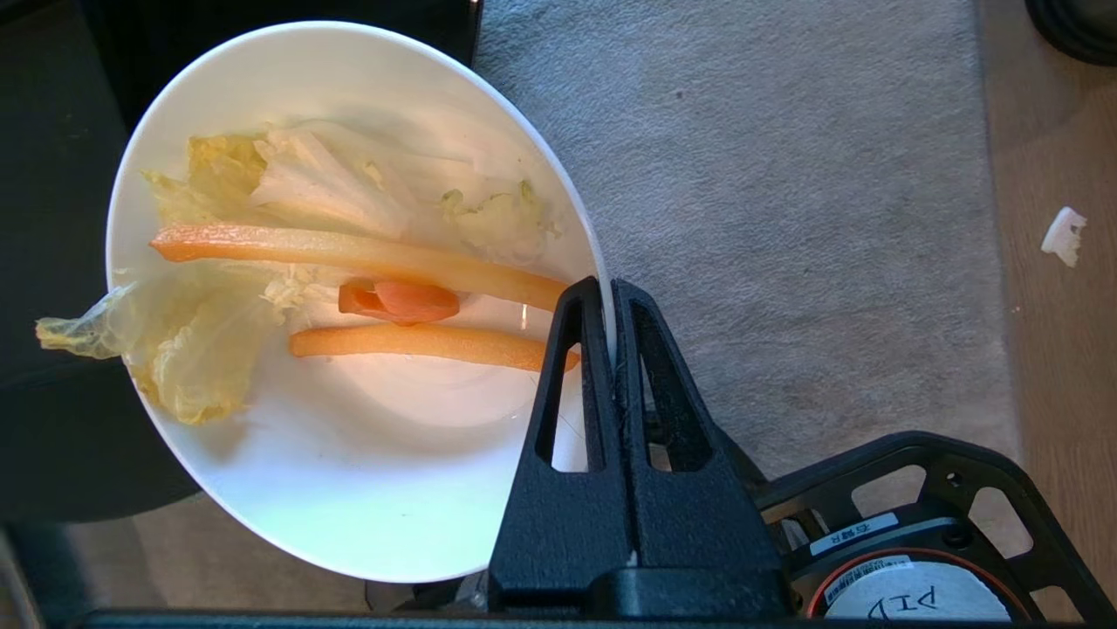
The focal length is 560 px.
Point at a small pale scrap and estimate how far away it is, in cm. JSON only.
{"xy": [1065, 232], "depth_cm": 64.2}
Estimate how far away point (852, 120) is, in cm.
66.4
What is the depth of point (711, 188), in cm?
71.5
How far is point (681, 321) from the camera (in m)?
0.765
